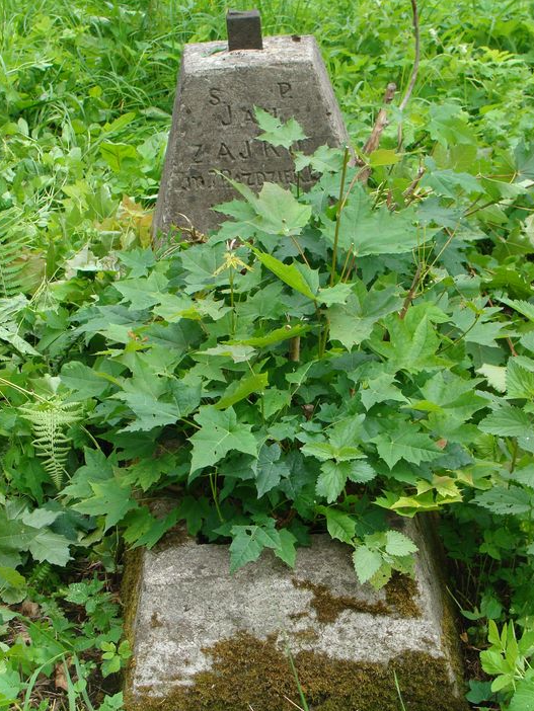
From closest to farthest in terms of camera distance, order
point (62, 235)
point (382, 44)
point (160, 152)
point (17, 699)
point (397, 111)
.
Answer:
point (17, 699) → point (397, 111) → point (62, 235) → point (160, 152) → point (382, 44)

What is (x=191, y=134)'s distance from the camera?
3316 millimetres

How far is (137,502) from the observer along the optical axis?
2.35 m

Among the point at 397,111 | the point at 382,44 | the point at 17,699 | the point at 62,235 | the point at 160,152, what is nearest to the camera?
the point at 17,699

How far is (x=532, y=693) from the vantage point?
183 cm

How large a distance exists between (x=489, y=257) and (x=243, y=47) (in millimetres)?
1166

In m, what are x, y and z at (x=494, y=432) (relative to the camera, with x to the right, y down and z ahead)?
(0.53, 0.18, 2.12)

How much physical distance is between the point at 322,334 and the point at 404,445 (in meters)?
0.40

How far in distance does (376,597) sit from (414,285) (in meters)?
0.81

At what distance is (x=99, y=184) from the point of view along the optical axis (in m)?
4.18

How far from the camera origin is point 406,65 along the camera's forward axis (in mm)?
4979

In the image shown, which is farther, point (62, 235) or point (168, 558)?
point (62, 235)

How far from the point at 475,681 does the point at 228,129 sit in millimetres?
2072

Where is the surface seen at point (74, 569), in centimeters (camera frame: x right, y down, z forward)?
(-55, 62, 262)

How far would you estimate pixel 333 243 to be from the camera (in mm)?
2426

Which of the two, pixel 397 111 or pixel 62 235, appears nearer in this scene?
pixel 397 111

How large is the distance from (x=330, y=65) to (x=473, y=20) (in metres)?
0.98

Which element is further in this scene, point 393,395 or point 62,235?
point 62,235

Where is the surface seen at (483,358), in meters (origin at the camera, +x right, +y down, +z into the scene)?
(0.66, 0.01, 2.76)

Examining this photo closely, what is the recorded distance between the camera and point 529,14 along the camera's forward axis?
5.43m

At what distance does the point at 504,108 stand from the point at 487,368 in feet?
7.42

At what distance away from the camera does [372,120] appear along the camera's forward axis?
447 centimetres

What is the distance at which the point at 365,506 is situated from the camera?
90.0 inches
